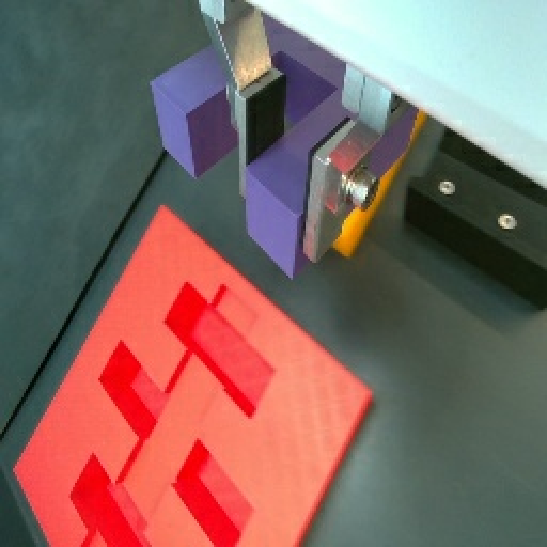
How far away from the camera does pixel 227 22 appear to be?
11.3cm

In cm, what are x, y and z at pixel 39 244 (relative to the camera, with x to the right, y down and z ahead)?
(-25.6, -2.6, 37.2)

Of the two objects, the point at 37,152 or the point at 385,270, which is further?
the point at 37,152

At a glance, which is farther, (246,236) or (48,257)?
(48,257)

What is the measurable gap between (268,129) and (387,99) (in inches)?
2.22

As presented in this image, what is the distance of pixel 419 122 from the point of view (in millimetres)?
317

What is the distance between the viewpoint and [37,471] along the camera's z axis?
0.298 metres

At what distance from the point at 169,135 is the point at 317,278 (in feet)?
0.609

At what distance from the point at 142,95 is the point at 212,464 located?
0.317m

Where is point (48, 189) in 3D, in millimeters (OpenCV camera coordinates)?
(-243, -72, 368)

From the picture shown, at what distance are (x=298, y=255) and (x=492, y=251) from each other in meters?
0.192

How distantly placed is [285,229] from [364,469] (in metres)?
0.201

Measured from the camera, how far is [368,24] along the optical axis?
6.3 centimetres

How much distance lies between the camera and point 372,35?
0.209ft

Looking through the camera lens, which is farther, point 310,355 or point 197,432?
point 197,432

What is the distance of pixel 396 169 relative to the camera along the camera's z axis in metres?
0.315

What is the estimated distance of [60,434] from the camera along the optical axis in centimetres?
30.0

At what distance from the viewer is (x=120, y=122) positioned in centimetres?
38.7

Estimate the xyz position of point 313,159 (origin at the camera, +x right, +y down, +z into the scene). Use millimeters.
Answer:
(15, -29, 109)

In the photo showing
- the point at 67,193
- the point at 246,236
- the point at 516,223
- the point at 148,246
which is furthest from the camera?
the point at 67,193

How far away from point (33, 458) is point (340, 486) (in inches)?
10.85

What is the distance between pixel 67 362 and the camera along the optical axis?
386 mm

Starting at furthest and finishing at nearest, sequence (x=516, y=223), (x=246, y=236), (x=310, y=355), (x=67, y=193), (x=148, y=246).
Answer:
(x=67, y=193) > (x=246, y=236) > (x=148, y=246) > (x=516, y=223) > (x=310, y=355)
